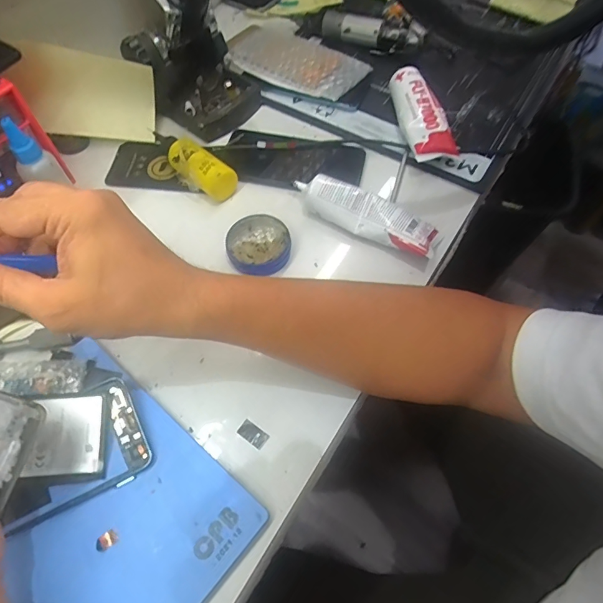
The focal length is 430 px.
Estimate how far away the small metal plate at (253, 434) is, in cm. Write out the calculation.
Opposite edges: (240, 424), (265, 443)
Physical size ≈ 2.5 cm
Size in the image = √((265 - 240)² + (443 - 424)²) = 31 px
Distance from the camera = focal length · physical size / size in the image = 430 · 2.5 / 31 = 34.7 cm
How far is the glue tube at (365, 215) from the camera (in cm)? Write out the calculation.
Opposite edges: (293, 183), (434, 244)
Physical size ≈ 15.7 cm
Size in the image = √((434 - 293)² + (244 - 183)²) = 154 px
Distance from the camera = focal length · physical size / size in the image = 430 · 15.7 / 154 = 43.8 cm
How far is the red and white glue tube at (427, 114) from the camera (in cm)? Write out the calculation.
Opposite edges: (401, 67), (436, 158)
Physical size ≈ 11.4 cm
Size in the image = √((436 - 401)² + (158 - 67)²) = 97 px
Distance from the camera = focal length · physical size / size in the image = 430 · 11.4 / 97 = 50.5 cm
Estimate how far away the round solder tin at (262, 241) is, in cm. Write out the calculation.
Opposite edges: (225, 245), (291, 245)
Physical size ≈ 6.6 cm
Size in the image = 291 - 225 = 66 px
Distance from the camera = focal length · physical size / size in the image = 430 · 6.6 / 66 = 43.0 cm
